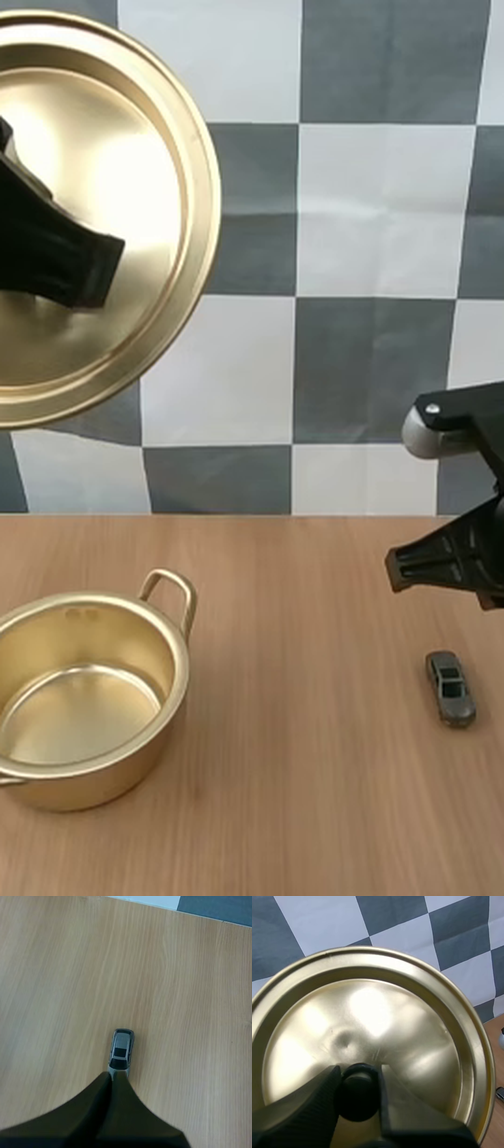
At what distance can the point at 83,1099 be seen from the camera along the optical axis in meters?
0.082

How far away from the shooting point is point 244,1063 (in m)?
0.264

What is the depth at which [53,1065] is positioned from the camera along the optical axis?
0.831 feet

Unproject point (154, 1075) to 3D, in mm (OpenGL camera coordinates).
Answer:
(36, -68, -256)

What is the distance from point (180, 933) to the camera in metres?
0.306

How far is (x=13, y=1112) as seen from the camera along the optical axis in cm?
23.9

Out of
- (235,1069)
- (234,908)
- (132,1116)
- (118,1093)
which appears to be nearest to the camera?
(132,1116)

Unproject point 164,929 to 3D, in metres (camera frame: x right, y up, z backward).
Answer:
(0.059, 0.141, -0.307)

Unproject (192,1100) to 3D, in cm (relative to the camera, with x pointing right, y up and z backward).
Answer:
(8.4, -9.8, -25.1)

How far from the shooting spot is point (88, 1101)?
8.0cm

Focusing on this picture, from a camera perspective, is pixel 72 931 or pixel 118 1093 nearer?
pixel 118 1093

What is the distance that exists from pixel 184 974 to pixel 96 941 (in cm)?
13.5

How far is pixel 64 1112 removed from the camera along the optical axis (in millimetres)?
69

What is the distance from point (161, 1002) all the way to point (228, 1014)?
3.80 inches

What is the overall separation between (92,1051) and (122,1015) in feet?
0.201

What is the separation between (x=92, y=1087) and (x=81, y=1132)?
0.132ft

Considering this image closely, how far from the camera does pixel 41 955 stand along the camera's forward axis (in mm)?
288

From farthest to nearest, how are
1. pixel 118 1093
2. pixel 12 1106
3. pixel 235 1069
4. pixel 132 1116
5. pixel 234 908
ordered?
pixel 234 908 → pixel 235 1069 → pixel 12 1106 → pixel 118 1093 → pixel 132 1116

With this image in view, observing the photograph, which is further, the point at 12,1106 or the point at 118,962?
the point at 118,962

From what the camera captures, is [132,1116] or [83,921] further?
[83,921]

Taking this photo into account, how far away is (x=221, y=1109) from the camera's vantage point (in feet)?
0.818

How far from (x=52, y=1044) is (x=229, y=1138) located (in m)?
0.249

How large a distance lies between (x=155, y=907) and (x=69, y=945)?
0.146 meters
